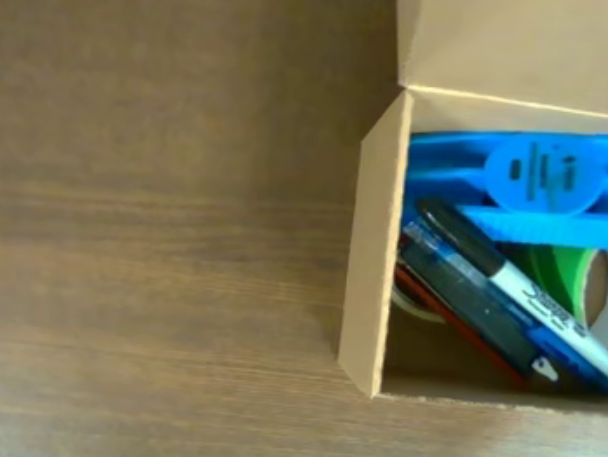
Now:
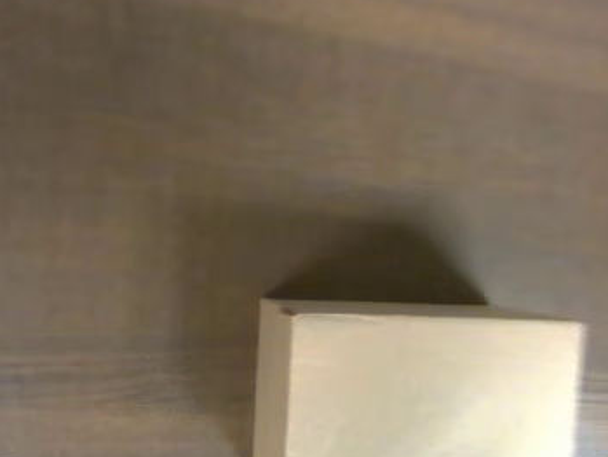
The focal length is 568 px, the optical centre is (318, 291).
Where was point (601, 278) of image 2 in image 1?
out of view
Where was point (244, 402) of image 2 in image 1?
[334, 270]
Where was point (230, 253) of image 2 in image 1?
[325, 88]
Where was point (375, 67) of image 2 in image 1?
out of view
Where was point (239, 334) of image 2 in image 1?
[332, 186]
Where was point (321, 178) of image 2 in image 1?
hidden
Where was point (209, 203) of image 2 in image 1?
[303, 27]
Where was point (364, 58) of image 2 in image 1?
out of view
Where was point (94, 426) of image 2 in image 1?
[159, 281]
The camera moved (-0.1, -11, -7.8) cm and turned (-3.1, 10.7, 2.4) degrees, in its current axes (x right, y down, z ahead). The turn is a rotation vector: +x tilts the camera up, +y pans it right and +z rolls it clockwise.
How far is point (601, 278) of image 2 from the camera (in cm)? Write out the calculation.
In image 1: out of view, so can't triangulate
Depth by eye: about 48.9 cm
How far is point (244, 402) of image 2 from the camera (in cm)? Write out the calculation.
In image 1: (334, 270)
Lens distortion: small
Corrected for the turn = (334, 270) rotated by (3.1, -10.7, -2.4) degrees = (225, 240)
Shift in y = 240 - 402 = -162 px
Pixels from centre = 240 - 291 = -51 px
Depth = (focal length * move down - pixels from centre * move ahead) / shift = (568 * (-11) - (-51) * (-7.8)) / (-162) = (-6248 - 397.8) / (-162) = -6645.8 / (-162) = 41.0 cm
